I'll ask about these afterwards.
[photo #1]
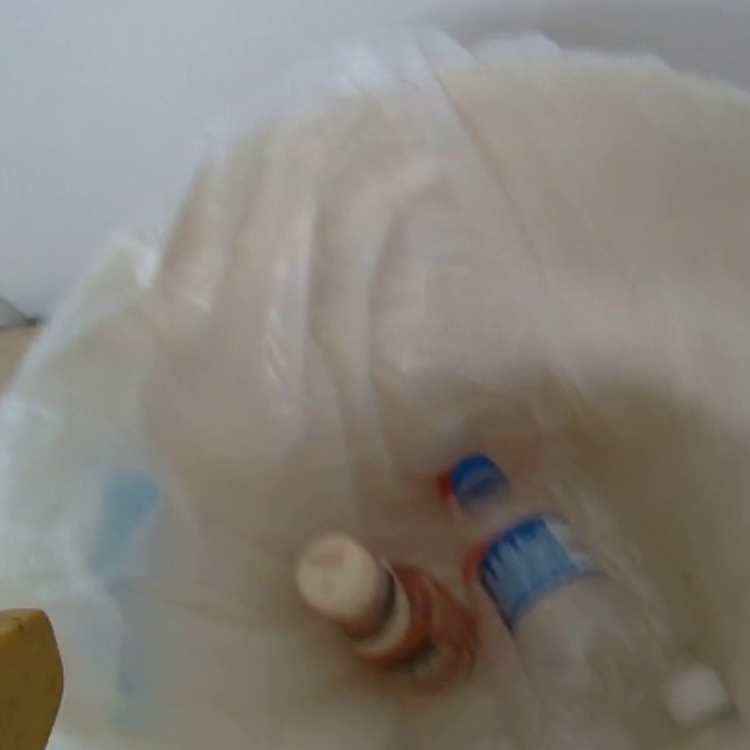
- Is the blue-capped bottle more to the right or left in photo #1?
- right
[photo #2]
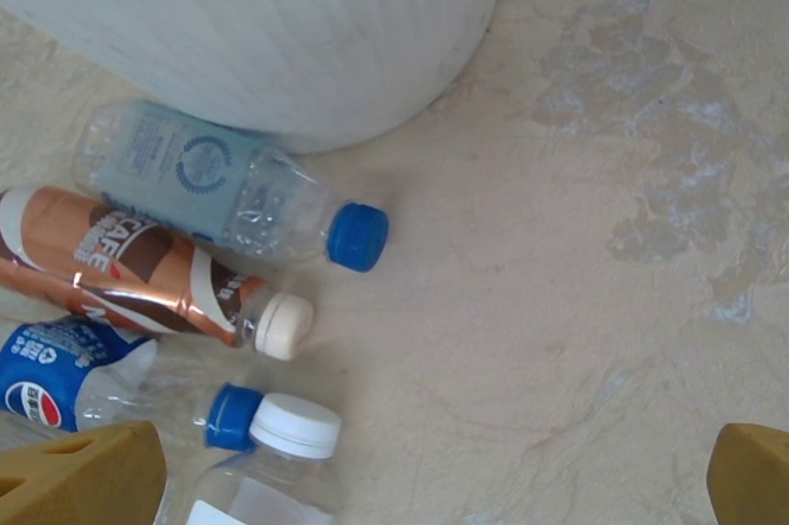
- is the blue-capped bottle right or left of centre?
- left
